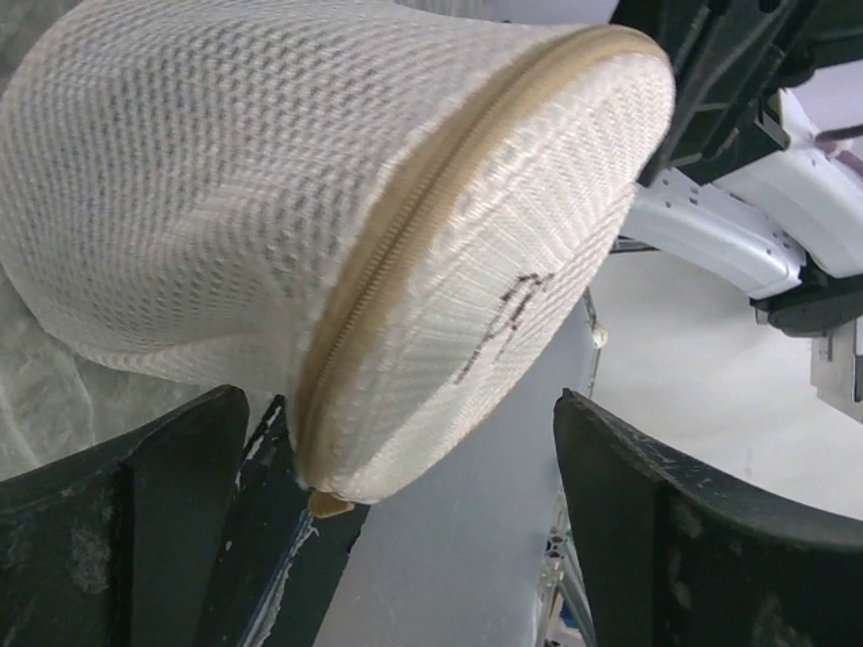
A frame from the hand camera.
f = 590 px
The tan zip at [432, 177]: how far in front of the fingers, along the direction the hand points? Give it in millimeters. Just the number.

12

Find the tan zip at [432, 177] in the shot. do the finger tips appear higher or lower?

lower

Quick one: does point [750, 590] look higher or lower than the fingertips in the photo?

lower

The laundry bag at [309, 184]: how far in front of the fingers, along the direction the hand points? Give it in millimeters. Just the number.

16

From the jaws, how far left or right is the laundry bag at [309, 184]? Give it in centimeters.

left: 1.7

